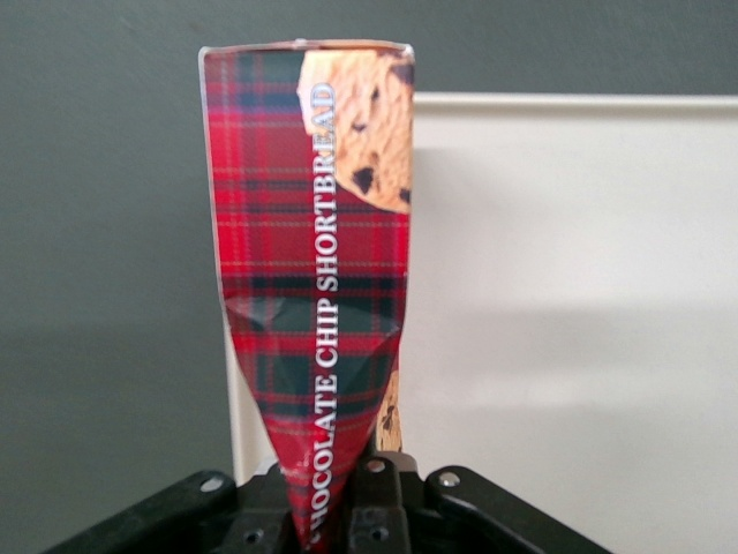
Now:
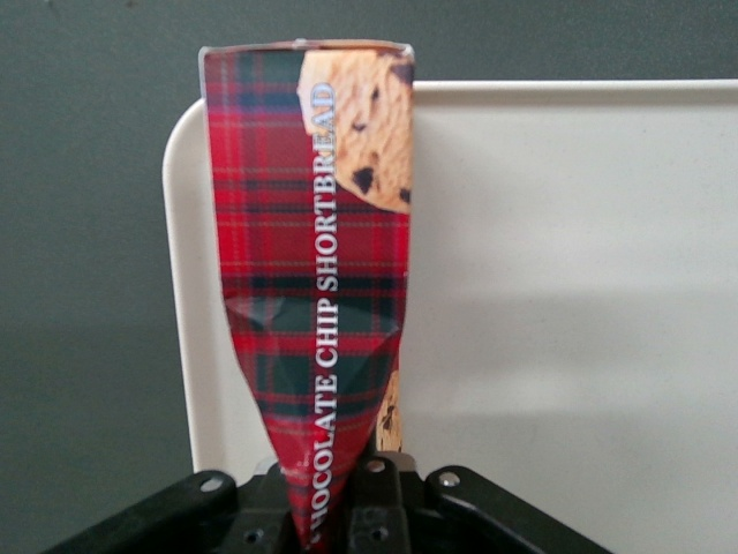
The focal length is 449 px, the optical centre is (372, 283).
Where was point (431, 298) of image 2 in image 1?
[445, 286]
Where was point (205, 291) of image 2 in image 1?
hidden
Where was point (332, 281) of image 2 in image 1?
moved
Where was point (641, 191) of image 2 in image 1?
[622, 199]
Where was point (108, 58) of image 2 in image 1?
[186, 85]
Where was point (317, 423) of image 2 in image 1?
moved
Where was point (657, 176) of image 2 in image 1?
[635, 187]
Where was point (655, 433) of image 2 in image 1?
[633, 406]
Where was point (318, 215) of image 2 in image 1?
moved
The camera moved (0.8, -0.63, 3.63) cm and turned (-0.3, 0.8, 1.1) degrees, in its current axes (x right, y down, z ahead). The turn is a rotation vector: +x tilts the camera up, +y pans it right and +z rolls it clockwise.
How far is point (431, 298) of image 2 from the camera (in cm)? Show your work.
In image 1: (445, 286)
Lens distortion: small
Without the rotation = (445, 286) rotated by (0.3, -0.8, -1.1) degrees = (439, 282)
Disparity in y = 282 - 298 = -16 px
Pixels from centre = 282 - 283 = -1 px
Depth = (focal length * move down - pixels from centre * move ahead) / disparity = (449 * (-0.63) - (-1) * 3.63) / (-16) = (-282.87 - (-3.63)) / (-16) = -279.24 / (-16) = 17.5 cm
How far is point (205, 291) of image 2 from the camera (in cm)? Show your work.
In image 1: hidden, so can't triangulate
Estimated depth ≈ 18.1 cm
